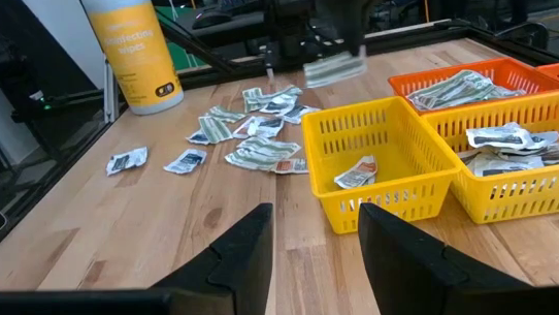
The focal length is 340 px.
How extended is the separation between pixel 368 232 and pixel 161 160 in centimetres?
42.4

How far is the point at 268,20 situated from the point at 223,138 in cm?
30.9

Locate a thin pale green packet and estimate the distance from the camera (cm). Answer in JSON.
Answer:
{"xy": [336, 69], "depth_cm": 43.5}

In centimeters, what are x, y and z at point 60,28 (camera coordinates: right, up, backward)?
(-146.2, 86.1, -226.6)

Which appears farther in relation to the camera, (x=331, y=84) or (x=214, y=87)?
(x=214, y=87)

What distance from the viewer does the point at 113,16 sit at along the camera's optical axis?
0.556 metres

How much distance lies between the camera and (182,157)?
1.521 feet

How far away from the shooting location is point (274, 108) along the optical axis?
54.1 centimetres

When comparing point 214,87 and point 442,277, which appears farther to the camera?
point 214,87

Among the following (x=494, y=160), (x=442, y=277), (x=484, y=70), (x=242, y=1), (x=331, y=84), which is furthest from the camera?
(x=242, y=1)

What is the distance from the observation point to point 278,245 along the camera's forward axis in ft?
0.958

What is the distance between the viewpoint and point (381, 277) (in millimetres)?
86

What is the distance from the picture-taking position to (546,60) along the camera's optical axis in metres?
0.493

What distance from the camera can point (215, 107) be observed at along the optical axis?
59.1 cm

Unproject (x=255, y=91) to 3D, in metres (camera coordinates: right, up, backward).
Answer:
(-0.042, 0.116, -0.595)

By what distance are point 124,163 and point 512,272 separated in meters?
0.462

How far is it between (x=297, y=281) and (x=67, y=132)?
70.4 centimetres

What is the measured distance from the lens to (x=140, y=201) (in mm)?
393
